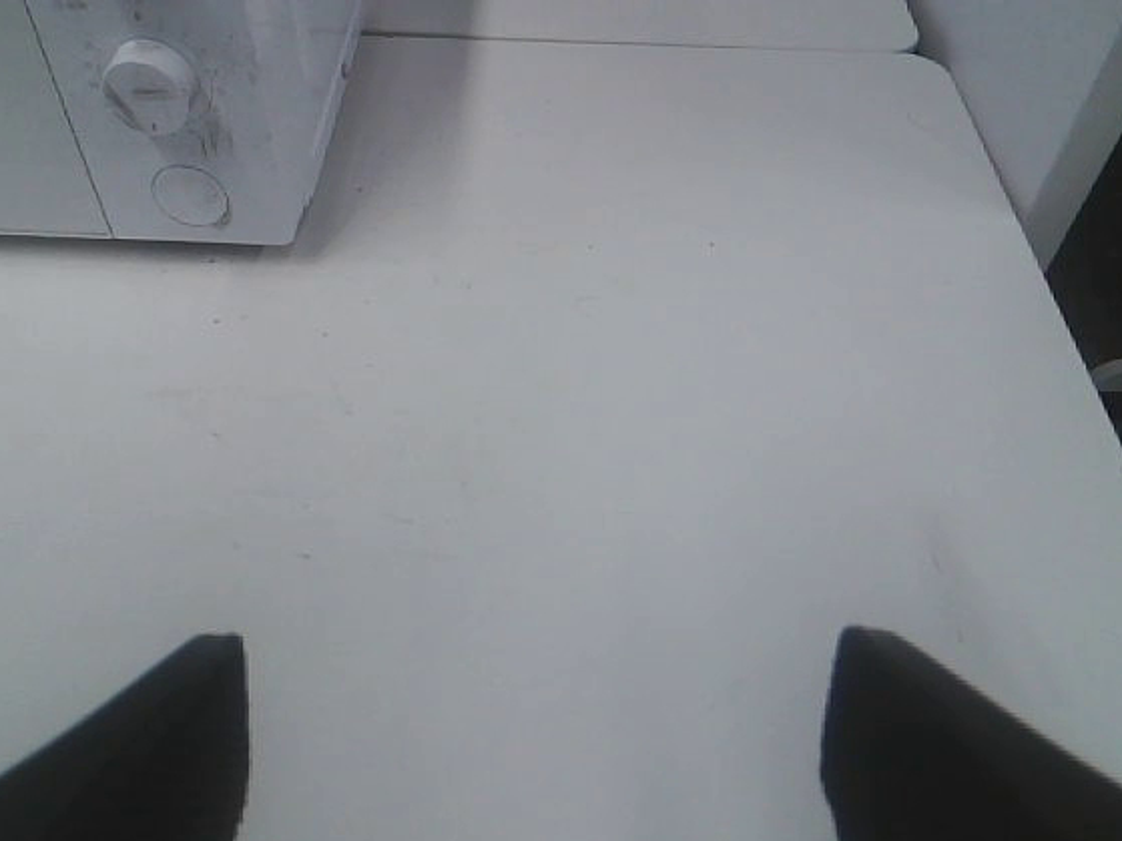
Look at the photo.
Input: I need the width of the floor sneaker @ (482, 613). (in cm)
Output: not in this picture
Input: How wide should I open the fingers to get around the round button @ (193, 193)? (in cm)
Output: 4 cm
